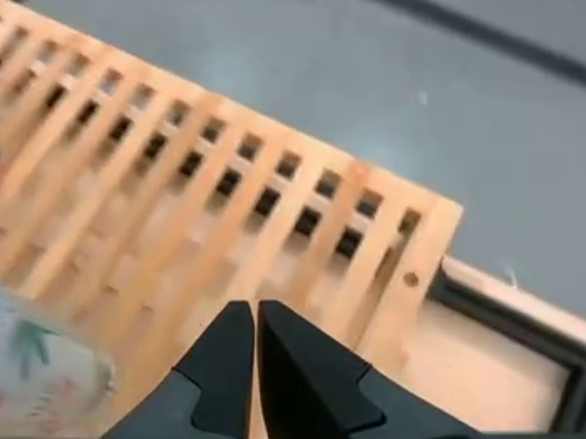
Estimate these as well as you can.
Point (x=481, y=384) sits 0.46m from the camera.
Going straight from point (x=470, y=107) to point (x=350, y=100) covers 0.33m.
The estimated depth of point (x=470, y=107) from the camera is 1.58m.
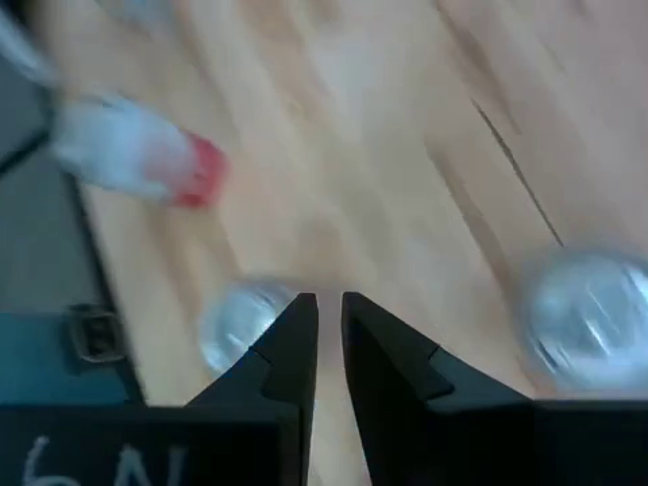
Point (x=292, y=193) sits 0.36m from the camera.
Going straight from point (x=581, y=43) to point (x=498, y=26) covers 0.05m.
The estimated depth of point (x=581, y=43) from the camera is 0.29m.
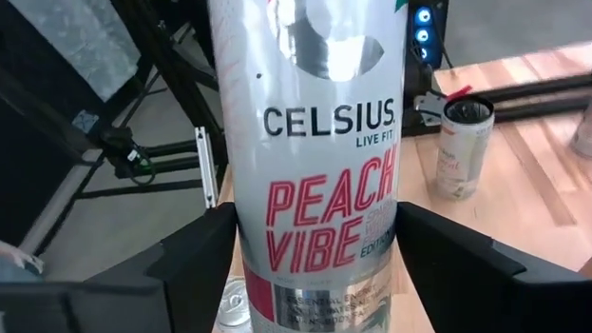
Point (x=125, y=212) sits 1.92m from the camera.
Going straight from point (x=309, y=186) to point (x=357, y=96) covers 0.03m.
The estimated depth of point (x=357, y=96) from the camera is 0.08m.
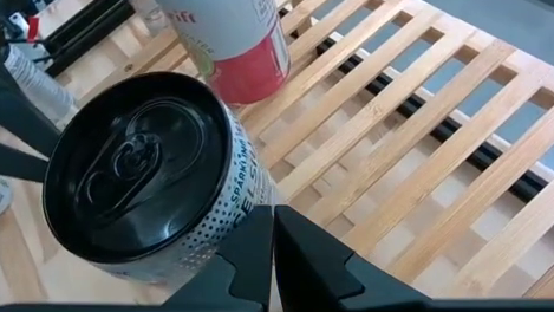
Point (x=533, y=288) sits 0.20m from the camera.
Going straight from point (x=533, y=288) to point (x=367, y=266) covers 0.18m.
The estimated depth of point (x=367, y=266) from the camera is 0.07m.
